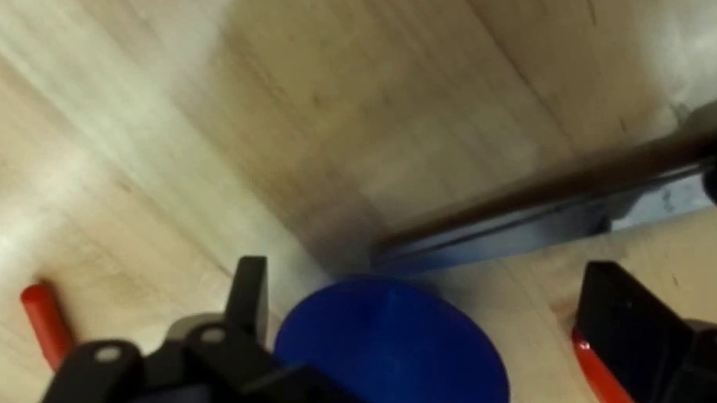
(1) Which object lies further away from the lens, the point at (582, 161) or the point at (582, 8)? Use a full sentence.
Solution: Checking the point at (582, 161) against the point at (582, 8), the farther from the camera turns out to be the point at (582, 161).
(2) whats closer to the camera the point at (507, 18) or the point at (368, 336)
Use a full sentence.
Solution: Of the point at (507, 18) and the point at (368, 336), the camera is closer to the point at (507, 18).
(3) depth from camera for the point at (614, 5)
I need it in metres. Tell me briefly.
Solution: The camera depth at the point at (614, 5) is 0.122 meters.
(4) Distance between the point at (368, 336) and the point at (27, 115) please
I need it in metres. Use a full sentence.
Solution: As the crow flies, the point at (368, 336) to the point at (27, 115) is 0.104 meters.
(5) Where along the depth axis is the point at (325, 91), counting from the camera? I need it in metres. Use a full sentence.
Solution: The distance from the camera to the point at (325, 91) is 0.136 meters.
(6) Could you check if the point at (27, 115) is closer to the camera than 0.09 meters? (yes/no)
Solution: No
